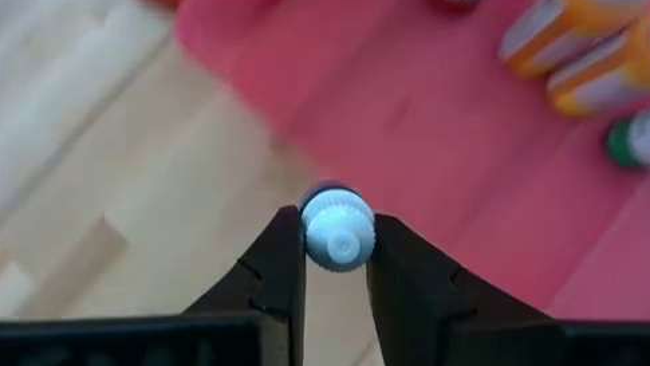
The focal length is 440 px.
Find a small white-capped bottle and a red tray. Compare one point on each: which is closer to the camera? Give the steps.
Small white-capped bottle: at (337, 231), depth ≈ 8.9 cm
Red tray: at (406, 110), depth ≈ 26.7 cm
Depths: 8.9 < 26.7
Closer: small white-capped bottle
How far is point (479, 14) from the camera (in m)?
0.271
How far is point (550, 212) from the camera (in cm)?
26.2
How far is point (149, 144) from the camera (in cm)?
27.4
